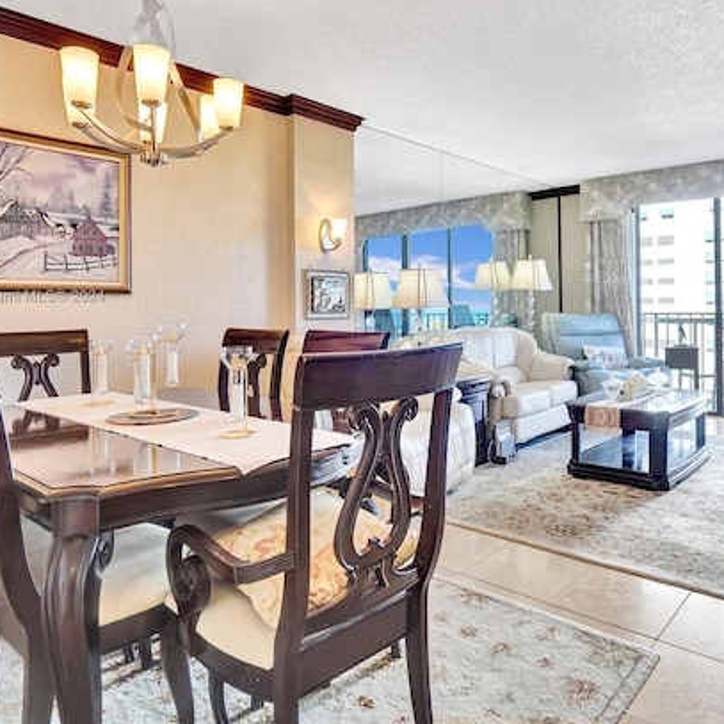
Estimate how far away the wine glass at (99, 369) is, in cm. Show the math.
Endpoints: (101, 342), (97, 406)
Real size: about 25.0 cm
Apparent size = sqrt((101 - 97)^2 + (406 - 342)^2) = 64 px
Focal length: about 590 px
Depth = focal length * real size / apparent size = 590 * 25.0 / 64 = 230.5 cm
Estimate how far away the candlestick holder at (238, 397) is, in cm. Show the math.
Endpoints: (238, 344), (238, 438)
Real size: about 29.5 cm
Apparent size = 438 - 344 = 94 px
Depth = focal length * real size / apparent size = 590 * 29.5 / 94 = 185.2 cm
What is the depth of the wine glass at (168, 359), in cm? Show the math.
Endpoints: (172, 323), (165, 386)
Real size: about 22.4 cm
Apparent size = sqrt((172 - 165)^2 + (386 - 323)^2) = 63 px
Depth = focal length * real size / apparent size = 590 * 22.4 / 63 = 209.8 cm
